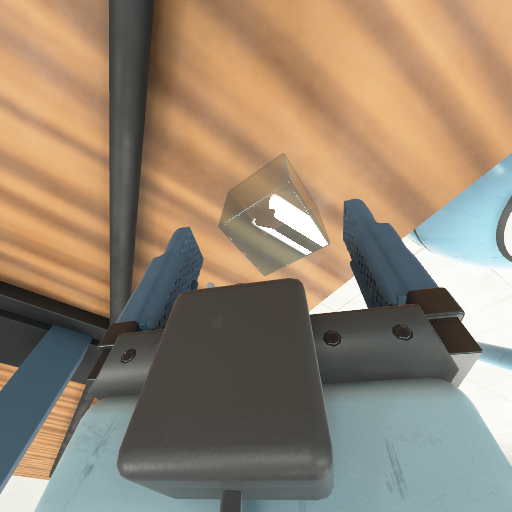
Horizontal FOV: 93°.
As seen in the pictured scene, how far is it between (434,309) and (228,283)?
235 millimetres

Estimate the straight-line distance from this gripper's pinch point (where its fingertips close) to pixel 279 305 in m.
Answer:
0.11

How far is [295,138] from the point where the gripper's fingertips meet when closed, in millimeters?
87

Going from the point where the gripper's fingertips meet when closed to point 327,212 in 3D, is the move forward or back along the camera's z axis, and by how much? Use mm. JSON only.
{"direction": "forward", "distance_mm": 72}

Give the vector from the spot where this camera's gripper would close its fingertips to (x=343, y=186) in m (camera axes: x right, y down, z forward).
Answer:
(0.070, -0.046, 0.056)

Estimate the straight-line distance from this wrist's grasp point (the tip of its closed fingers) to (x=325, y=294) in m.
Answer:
0.17

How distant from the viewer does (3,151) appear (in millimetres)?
202

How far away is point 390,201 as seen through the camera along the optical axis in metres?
0.22

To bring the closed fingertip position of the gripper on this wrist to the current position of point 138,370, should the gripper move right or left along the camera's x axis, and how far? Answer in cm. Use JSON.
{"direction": "left", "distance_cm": 4.1}

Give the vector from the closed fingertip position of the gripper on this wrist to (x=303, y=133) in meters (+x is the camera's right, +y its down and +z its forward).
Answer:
(0.030, -0.079, 0.030)

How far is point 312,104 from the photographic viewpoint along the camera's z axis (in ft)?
0.58

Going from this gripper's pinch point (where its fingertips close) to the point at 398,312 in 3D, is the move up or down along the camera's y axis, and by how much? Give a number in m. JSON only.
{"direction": "down", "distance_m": 0.031}

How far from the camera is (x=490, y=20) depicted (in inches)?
5.76

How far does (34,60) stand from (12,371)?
21.32 inches

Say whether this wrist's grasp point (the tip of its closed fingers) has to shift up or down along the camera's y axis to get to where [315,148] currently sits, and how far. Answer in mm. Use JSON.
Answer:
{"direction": "up", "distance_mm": 71}

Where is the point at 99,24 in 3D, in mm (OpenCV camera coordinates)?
(-98, -145, 152)

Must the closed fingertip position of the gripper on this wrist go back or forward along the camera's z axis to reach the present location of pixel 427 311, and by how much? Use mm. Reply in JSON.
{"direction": "back", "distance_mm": 82}

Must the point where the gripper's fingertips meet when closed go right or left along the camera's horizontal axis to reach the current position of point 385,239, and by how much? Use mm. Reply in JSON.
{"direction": "right", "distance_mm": 50}

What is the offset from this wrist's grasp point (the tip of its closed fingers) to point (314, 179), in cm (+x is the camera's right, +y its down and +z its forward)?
(4.3, -5.1, 5.2)

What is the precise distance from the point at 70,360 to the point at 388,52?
43.9 centimetres
